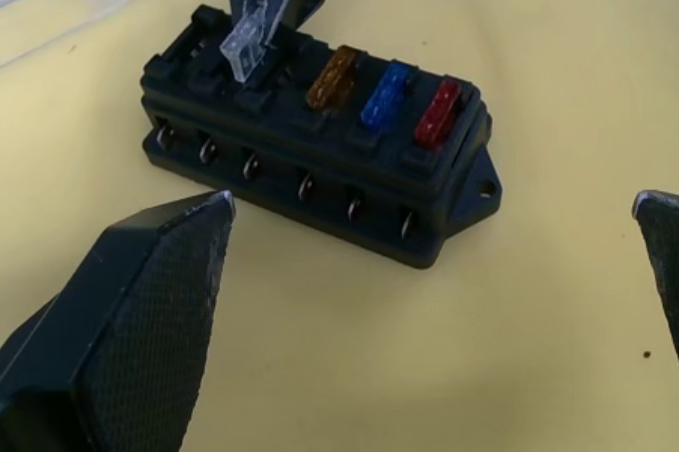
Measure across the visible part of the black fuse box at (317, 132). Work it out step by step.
True span: about 10.4 cm
Edges: (144, 75), (501, 194)
Span in the image = sqrt((501 - 144)^2 + (194 - 75)^2) = 376 px
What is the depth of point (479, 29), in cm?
21.7
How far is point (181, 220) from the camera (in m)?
0.08
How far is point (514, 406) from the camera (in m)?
0.14
